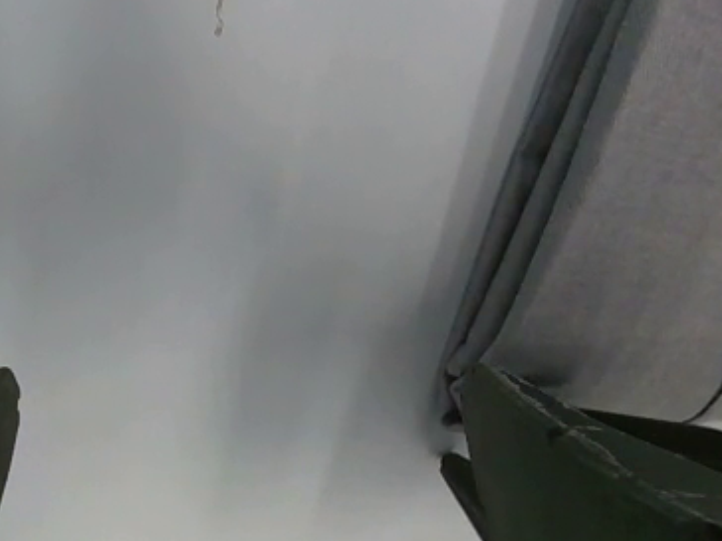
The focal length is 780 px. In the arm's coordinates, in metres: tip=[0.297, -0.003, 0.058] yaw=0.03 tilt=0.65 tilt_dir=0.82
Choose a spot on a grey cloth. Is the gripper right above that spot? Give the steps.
Grey cloth: at (677, 258)
Where the gripper would land: (142, 279)
Offset right in the image ≈ 0.183 m
Offset up in the image ≈ -0.027 m (measured parallel to the ground, though from here the point appears above the landing spot)
Image right, in the arm's axes = (cos(yaw), sin(yaw)) = (cos(0.03), sin(0.03)) = (1.000, 0.030)
Image up, in the arm's axes = (-sin(yaw), cos(yaw)) = (-0.030, 1.000)
Move = offset right × image right + offset up × image up = 0.183 × (1.000, 0.030) + (-0.027) × (-0.030, 1.000) = (0.184, -0.022) m
Goal = tip + move = (0.297, -0.003) + (0.184, -0.022) = (0.481, -0.025) m
Distance to move = √(0.184² + (-0.022)²) = 0.185 m
Lined up (within 0.02 m)? 0.185 ≥ 0.02, so no
